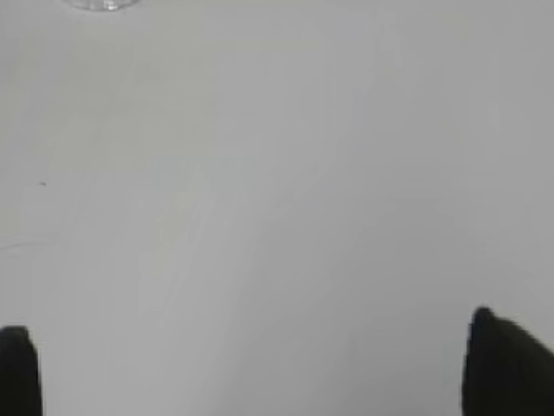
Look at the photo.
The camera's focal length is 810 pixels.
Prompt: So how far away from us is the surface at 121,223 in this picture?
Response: about 39.2 cm

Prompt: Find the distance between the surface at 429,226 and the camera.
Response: about 40.7 cm

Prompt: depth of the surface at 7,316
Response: about 35.9 cm

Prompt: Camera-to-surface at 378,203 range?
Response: about 41.3 cm

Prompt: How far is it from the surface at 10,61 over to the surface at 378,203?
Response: about 21.7 cm

